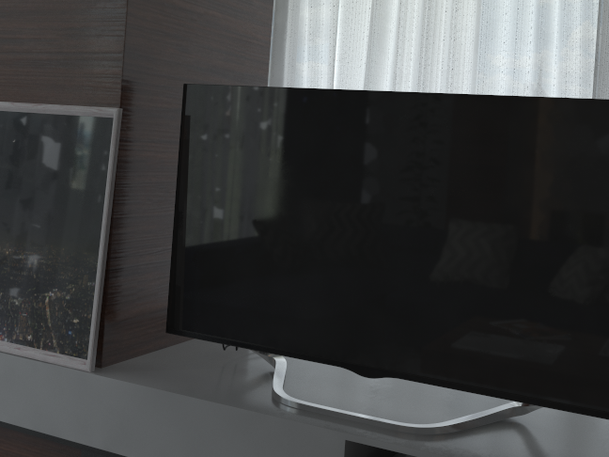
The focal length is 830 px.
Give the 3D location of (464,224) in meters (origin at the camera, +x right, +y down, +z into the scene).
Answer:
(0.38, -0.01, 1.98)

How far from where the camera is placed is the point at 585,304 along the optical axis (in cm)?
187

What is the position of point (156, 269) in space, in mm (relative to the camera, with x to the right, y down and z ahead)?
(-433, 117, 2474)

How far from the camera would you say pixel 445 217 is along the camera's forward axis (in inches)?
78.7

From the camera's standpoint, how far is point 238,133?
7.37ft

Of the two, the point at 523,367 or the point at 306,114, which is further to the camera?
the point at 306,114

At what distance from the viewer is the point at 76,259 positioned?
7.52 feet

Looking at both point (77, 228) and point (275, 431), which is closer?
point (275, 431)

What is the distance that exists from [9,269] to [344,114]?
3.48ft

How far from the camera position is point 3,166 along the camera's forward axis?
242 centimetres

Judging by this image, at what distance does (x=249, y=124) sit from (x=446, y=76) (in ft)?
4.53

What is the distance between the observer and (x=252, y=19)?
2782 millimetres

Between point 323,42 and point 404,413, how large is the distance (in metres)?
1.99

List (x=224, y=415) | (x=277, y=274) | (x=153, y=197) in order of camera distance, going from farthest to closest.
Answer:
(x=153, y=197) → (x=277, y=274) → (x=224, y=415)

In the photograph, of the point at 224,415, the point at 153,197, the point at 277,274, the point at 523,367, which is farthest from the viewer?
the point at 153,197

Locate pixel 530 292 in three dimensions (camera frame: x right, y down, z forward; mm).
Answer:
(518, 146, 1920)

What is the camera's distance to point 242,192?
2.25 metres

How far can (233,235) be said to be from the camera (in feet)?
7.45

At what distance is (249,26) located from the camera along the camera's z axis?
2772 mm

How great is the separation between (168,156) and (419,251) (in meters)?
0.85

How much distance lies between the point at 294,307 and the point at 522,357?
59cm

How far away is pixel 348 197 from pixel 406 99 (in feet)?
0.96

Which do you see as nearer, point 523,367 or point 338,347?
point 523,367
